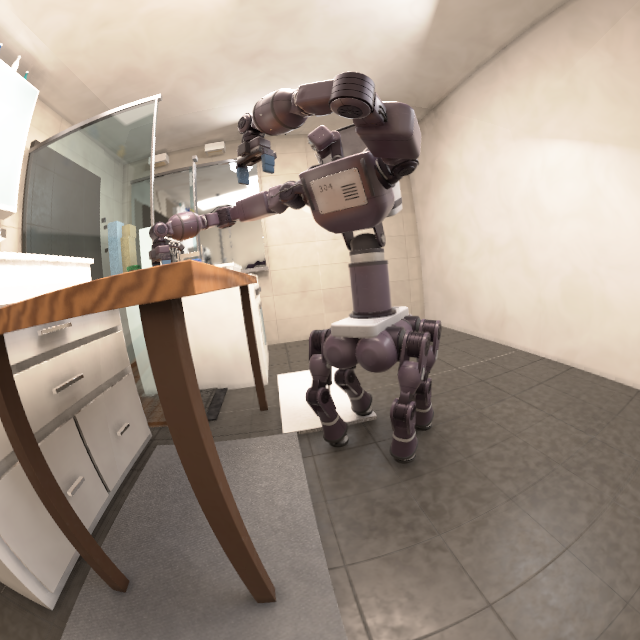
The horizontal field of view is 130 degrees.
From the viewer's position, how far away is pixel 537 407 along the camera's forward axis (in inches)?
45.75

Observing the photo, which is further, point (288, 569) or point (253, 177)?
point (253, 177)

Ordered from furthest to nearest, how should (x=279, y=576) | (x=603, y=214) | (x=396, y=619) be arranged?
(x=603, y=214), (x=279, y=576), (x=396, y=619)

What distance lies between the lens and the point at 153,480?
94.2 cm

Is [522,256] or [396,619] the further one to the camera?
[522,256]

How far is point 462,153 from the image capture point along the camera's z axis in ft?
7.49

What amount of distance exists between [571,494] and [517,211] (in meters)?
2.12

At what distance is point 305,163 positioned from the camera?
3179mm

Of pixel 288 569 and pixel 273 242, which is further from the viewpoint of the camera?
pixel 273 242

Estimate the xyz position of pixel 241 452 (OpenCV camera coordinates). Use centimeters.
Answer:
(-36.8, 62.2, 118.7)

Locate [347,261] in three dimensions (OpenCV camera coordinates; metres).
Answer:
(0.343, -0.730, 3.451)

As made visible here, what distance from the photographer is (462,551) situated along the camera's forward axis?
0.54m

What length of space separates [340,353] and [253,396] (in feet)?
3.67

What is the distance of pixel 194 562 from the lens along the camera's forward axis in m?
0.56

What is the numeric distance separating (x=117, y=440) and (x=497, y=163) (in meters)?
3.29

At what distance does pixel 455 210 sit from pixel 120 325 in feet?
10.36

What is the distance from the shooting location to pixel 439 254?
3154 millimetres

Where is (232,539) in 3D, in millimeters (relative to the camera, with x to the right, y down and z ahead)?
(-164, 410, 397)

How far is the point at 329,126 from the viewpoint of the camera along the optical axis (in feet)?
9.71

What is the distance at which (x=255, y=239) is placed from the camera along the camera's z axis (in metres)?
3.12

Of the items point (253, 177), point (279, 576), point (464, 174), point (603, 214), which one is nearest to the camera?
point (279, 576)

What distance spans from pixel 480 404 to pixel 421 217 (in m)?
2.77

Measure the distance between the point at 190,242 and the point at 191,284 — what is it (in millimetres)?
3153
